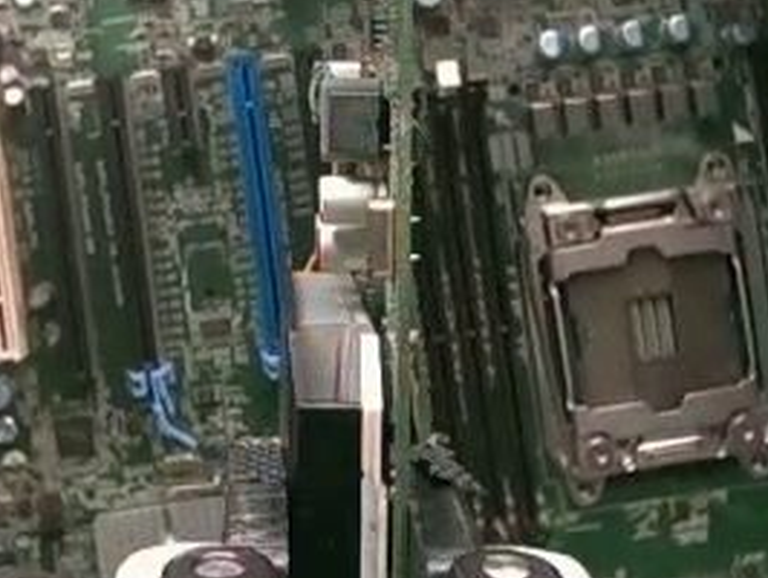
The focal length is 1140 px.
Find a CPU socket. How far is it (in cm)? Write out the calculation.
Pixel: (642, 316)
Edge pixels: (635, 196), (669, 463)
Size in the image = √((669 - 635)² + (463 - 196)²) = 269 px
True size ≈ 8.3 cm
Distance from the camera = focal length × true size / size in the image = 1140 × 8.3 / 269 = 35.2 cm
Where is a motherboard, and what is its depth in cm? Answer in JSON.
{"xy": [679, 374], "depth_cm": 35.2}
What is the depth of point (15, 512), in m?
0.346
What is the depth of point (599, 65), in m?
0.358
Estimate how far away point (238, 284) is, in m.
0.352
